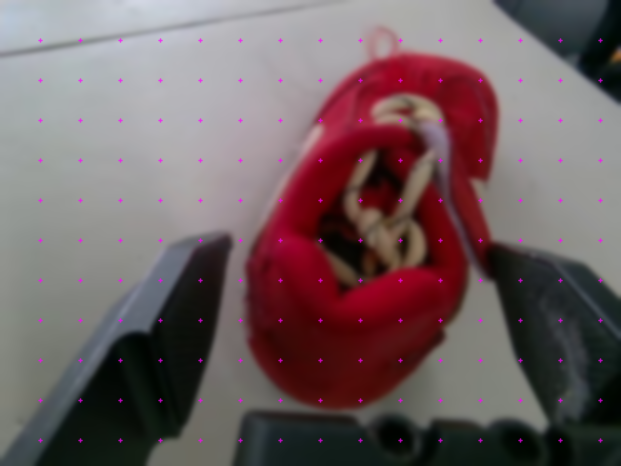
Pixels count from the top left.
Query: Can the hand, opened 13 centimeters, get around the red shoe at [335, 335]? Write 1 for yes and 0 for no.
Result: 1
